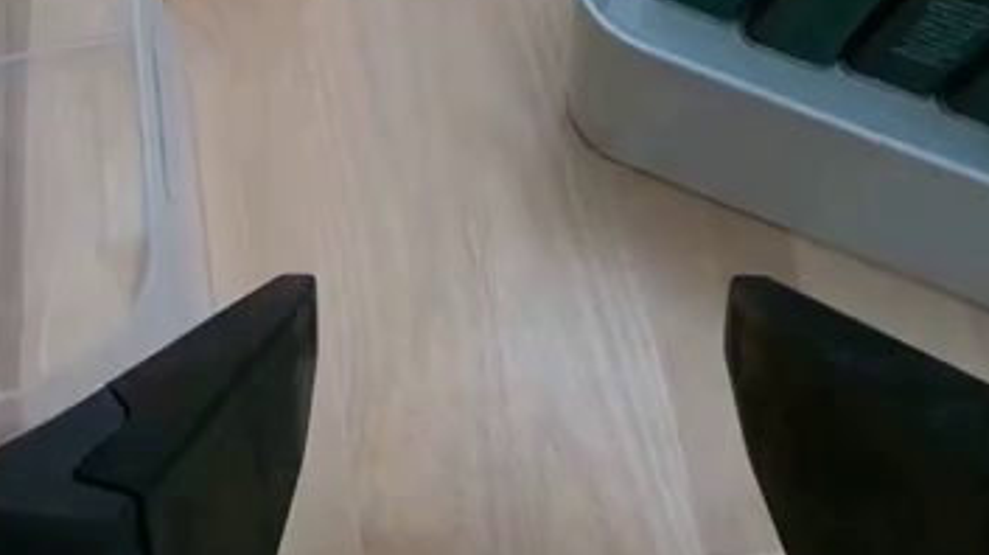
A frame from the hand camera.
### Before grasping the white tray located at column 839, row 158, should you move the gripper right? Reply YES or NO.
YES

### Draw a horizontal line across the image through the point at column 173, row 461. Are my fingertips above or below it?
above

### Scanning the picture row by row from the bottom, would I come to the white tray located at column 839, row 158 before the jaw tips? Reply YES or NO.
NO

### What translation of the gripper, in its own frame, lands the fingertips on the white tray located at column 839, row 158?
right: 3.5 inches, down: 1.0 inches, forward: 4.5 inches

